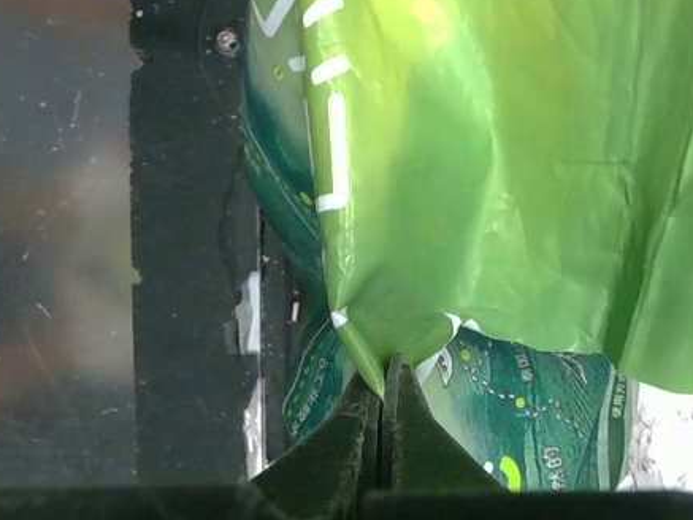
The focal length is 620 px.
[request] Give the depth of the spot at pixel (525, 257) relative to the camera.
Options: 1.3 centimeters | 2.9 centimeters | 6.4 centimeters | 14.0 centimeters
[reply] 14.0 centimeters
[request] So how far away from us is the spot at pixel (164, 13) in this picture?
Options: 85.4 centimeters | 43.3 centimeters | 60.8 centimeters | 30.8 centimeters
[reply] 30.8 centimeters
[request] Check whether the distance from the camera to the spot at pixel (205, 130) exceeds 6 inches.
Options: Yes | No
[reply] Yes
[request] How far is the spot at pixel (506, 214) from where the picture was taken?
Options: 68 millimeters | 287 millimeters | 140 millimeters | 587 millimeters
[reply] 140 millimeters
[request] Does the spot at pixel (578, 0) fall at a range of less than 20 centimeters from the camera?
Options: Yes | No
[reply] Yes
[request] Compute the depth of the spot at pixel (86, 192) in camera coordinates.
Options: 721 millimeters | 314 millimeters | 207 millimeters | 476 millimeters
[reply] 314 millimeters
